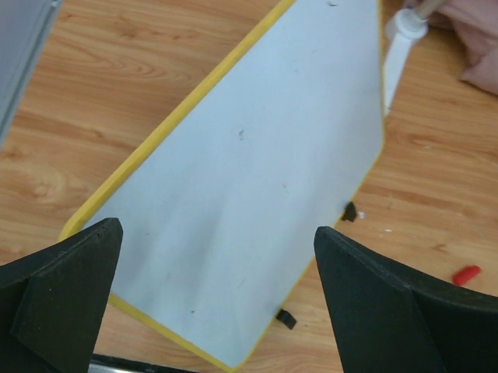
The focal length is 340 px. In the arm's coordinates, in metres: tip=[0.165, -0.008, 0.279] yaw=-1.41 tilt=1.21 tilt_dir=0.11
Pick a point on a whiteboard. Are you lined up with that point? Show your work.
Whiteboard: pixel (251, 175)
Spot straight below the gripper: (199, 259)
Offset right in the picture ≈ 0.037 m
Offset up in the picture ≈ 0.063 m
Picture right, in the arm's axes = (cos(yaw), sin(yaw)) = (cos(-1.41), sin(-1.41)) = (0.160, -0.987)
Picture up, in the arm's axes = (-sin(yaw), cos(yaw)) = (0.987, 0.160)
Move = offset right × picture right + offset up × picture up = 0.037 × (0.160, -0.987) + 0.063 × (0.987, 0.160) = (0.068, -0.026) m
Target = tip + move = (0.165, -0.008) + (0.068, -0.026) = (0.233, -0.034) m
Length of the move = √(0.068² + (-0.026)²) = 0.073 m
Lined up (within 0.02 m)? 0.073 ≥ 0.02, so no
